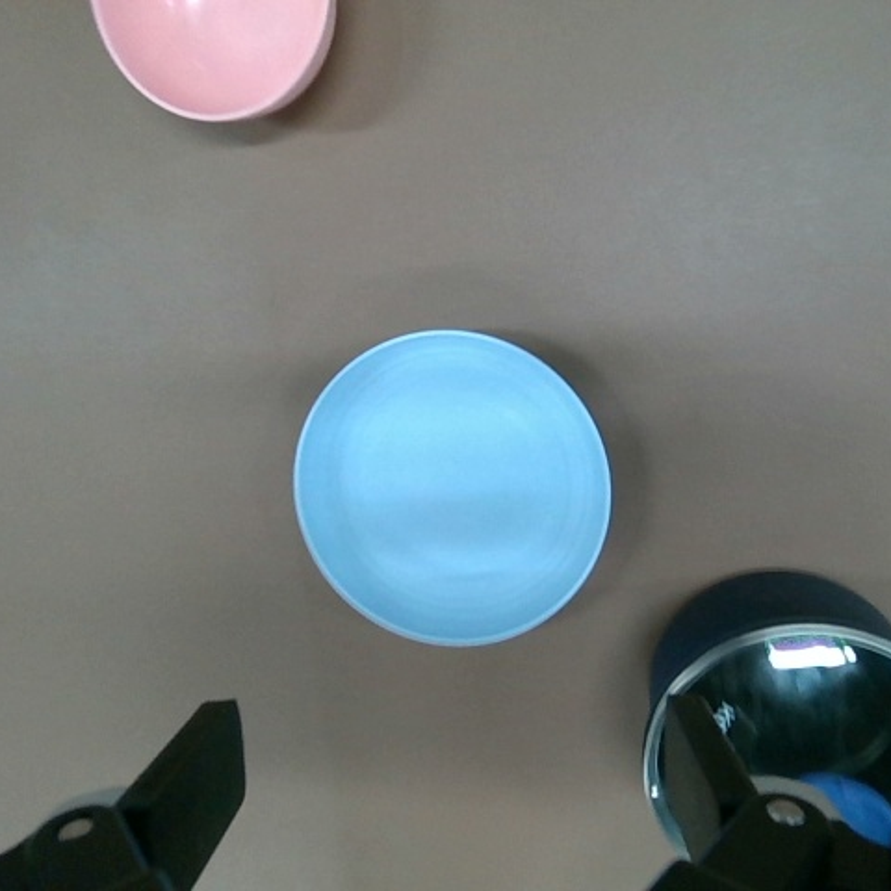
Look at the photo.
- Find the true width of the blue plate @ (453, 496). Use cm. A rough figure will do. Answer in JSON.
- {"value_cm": 20}
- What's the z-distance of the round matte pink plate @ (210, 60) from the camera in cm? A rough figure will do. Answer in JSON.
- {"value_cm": 43}
